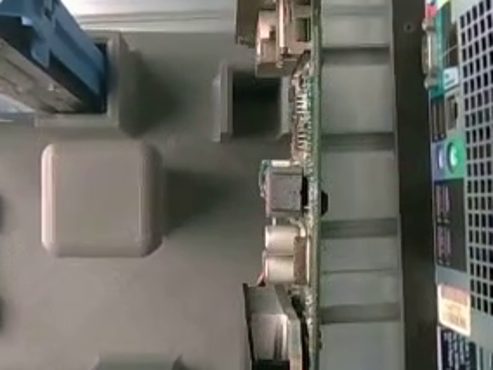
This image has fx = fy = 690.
> Tell me how far into the scene the square grey block located at (99, 186) sits, measured from the camera. Round it. Say it as you would aloud.
Seventeen centimetres
> The square grey block located at (99, 186): how wide? Round it. Say it as you would aloud.
Three centimetres
